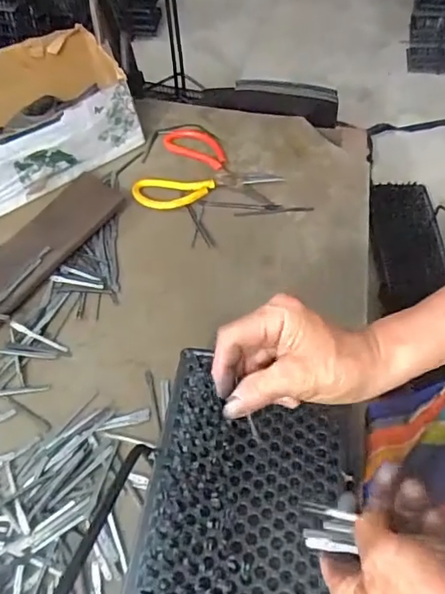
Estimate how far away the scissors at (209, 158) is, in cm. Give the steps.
Opposite edges: (131, 187), (283, 180)
True size parallel to the image plane ≈ 20.9 cm
Size in the image = sqrt((283 - 131)^2 + (187 - 180)^2) = 152 px
Focal length ≈ 530 px
Depth = focal length * true size / size in the image = 530 * 20.9 / 152 = 72.9 cm
